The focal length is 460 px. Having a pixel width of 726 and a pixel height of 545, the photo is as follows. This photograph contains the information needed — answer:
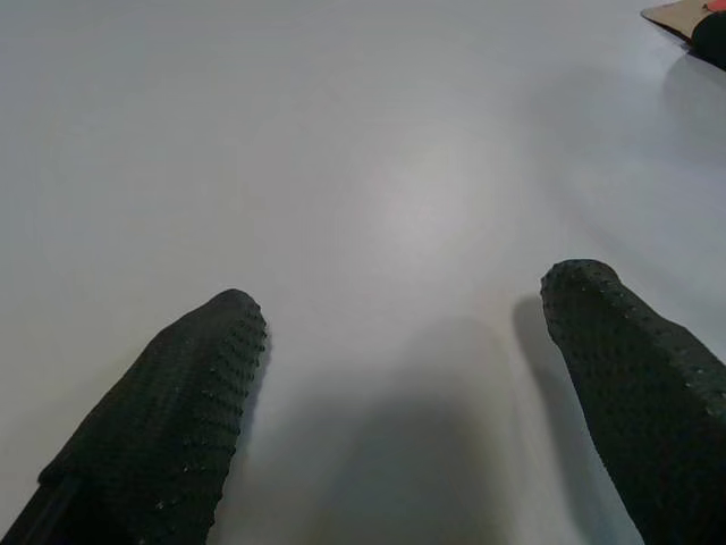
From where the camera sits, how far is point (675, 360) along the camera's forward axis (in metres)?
0.07

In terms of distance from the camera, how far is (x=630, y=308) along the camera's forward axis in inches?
3.02
